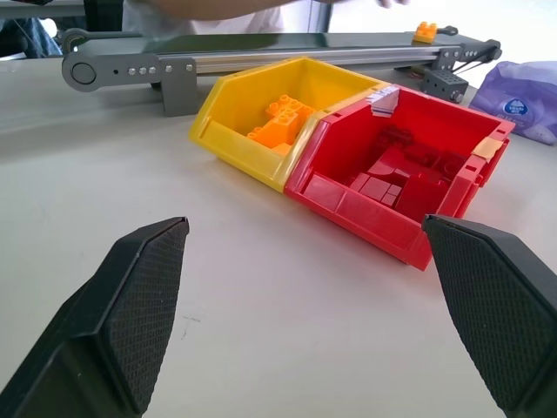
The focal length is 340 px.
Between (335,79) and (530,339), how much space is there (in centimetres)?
36.6

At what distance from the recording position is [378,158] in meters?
0.34

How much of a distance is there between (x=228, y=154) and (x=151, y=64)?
16.2 cm

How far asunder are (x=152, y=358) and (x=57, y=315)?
2.1 centimetres

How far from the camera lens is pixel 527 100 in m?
0.46

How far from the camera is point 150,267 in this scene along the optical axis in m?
0.07

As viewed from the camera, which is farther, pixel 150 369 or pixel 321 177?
pixel 321 177

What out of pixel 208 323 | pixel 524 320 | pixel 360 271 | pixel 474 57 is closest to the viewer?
pixel 524 320

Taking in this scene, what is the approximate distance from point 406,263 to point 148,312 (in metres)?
0.23

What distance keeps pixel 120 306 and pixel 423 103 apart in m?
0.35

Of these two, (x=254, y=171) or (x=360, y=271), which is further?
(x=254, y=171)

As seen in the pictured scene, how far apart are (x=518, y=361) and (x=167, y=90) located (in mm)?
416

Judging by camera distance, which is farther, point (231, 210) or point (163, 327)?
point (231, 210)

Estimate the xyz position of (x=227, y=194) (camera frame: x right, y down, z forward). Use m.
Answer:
(-0.042, -0.012, 0.306)

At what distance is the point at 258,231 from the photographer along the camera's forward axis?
0.893ft

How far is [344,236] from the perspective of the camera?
0.28 meters

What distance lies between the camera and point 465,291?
0.267 ft

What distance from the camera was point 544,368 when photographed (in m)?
0.06

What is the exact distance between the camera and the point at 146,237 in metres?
0.08

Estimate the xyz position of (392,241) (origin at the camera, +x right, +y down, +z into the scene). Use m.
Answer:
(0.083, 0.024, 0.241)

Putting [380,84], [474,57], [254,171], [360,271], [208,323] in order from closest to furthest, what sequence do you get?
[208,323]
[360,271]
[254,171]
[380,84]
[474,57]

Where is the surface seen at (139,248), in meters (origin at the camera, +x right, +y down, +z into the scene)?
(-0.029, 0.009, 0.074)

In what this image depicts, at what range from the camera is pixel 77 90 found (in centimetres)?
36.6
